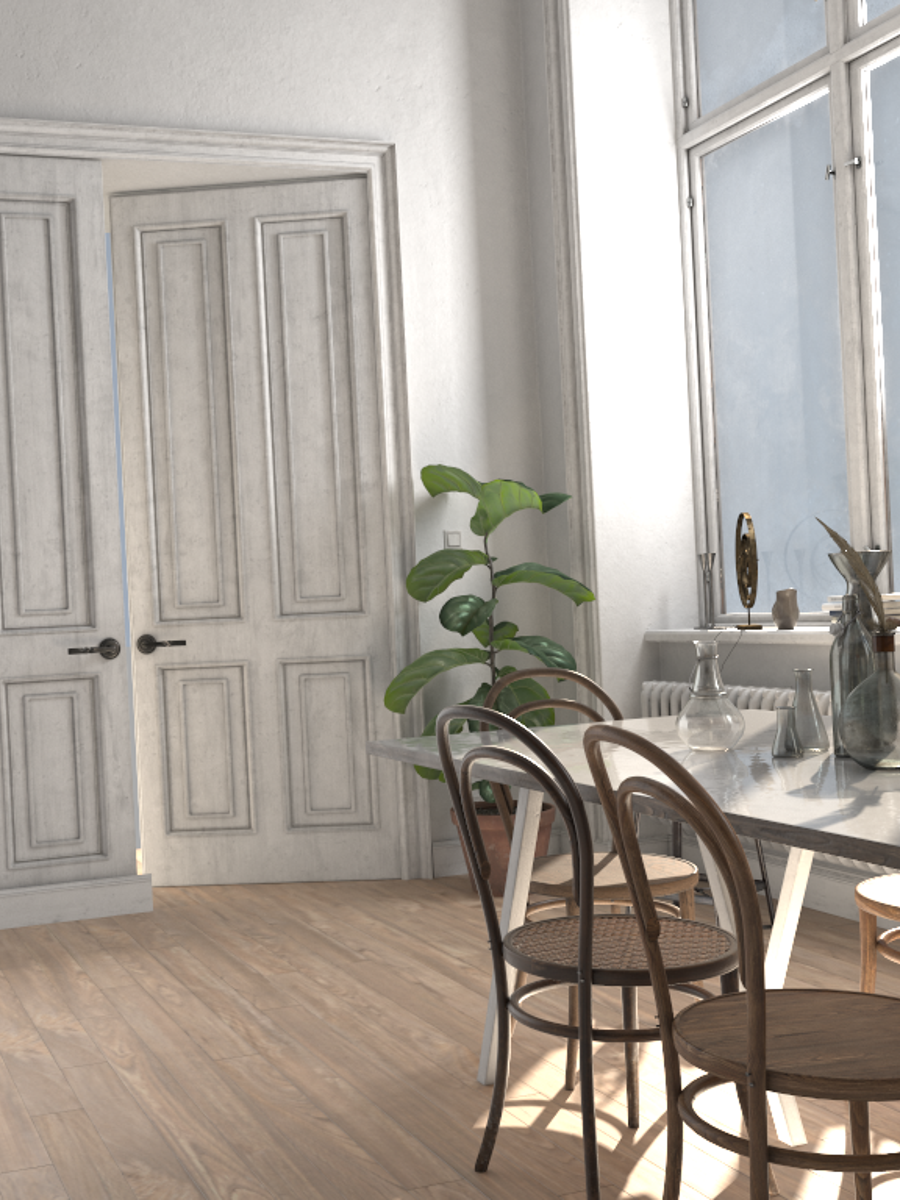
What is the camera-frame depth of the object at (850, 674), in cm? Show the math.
Opposite edges: (839, 612), (845, 753)
True span across the line of sight ≈ 26.3 cm
Span in the image = √((845 - 839)² + (753 - 612)²) = 141 px
Focal length ≈ 1390 px
Depth = focal length × true span / span in the image = 1390 × 26.3 / 141 = 259.3 cm
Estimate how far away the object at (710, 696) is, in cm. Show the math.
Opposite edges: (714, 641), (691, 749)
True span across the line of sight ≈ 22.4 cm
Span in the image = √((714 - 691)² + (749 - 641)²) = 110 px
Depth = focal length × true span / span in the image = 1390 × 22.4 / 110 = 283.1 cm
